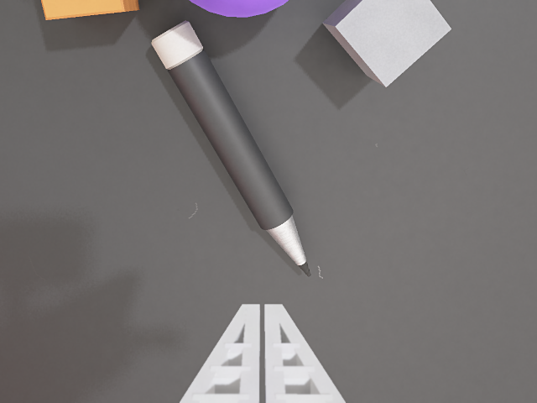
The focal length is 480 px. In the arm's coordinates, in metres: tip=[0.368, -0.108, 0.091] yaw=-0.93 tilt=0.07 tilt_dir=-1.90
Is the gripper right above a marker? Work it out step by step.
Marker: pixel (229, 136)
Going straight down, the gripper lands at: (250, 134)
Offset right in the image ≈ -0.009 m
Offset up in the image ≈ 0.001 m
Image right, in the arm's axes = (cos(yaw), sin(yaw)) = (cos(-0.93), sin(-0.93)) = (0.598, -0.802)
Image up, in the arm's axes = (-sin(yaw), cos(yaw)) = (0.802, 0.598)
Move = offset right * image right + offset up * image up = -0.009 * (0.598, -0.802) + 0.001 * (0.802, 0.598) = (-0.005, 0.008) m
Target = tip + move = (0.368, -0.108) + (-0.005, 0.008) = (0.363, -0.100) m
Length of the move = sqrt((-0.005)^2 + 0.008^2) = 0.009 m
Lined up (within 0.02 m)? 0.009 < 0.02, so yes
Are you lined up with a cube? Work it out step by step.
Cube: pixel (386, 34)
Going straight down, the gripper lands at: (250, 134)
Offset right in the image ≈ 0.053 m
Offset up in the image ≈ 0.045 m
Image right, in the arm's axes = (cos(yaw), sin(yaw)) = (cos(-0.93), sin(-0.93)) = (0.598, -0.802)
Image up, in the arm's axes = (-sin(yaw), cos(yaw)) = (0.802, 0.598)
Move = offset right * image right + offset up * image up = 0.053 * (0.598, -0.802) + 0.045 * (0.802, 0.598) = (0.068, -0.016) m
Target = tip + move = (0.368, -0.108) + (0.068, -0.016) = (0.436, -0.124) m
Length of the move = sqrt(0.068^2 + (-0.016)^2) = 0.070 m
Lined up (within 0.02 m)? 0.070 >= 0.02, so no
